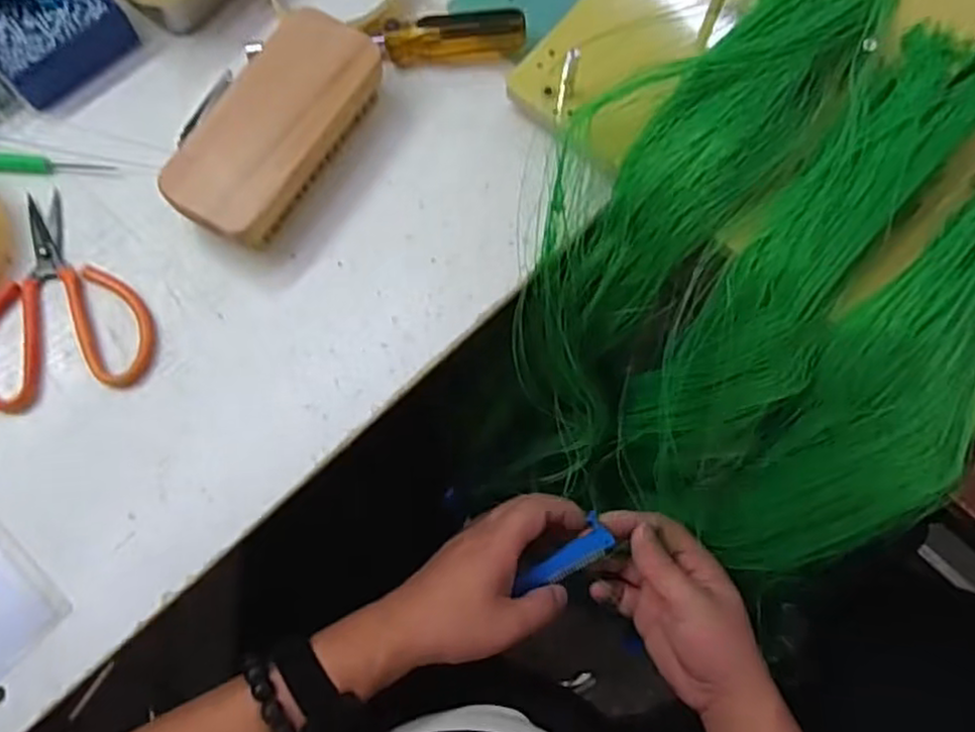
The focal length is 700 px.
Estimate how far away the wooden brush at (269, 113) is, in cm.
39.3
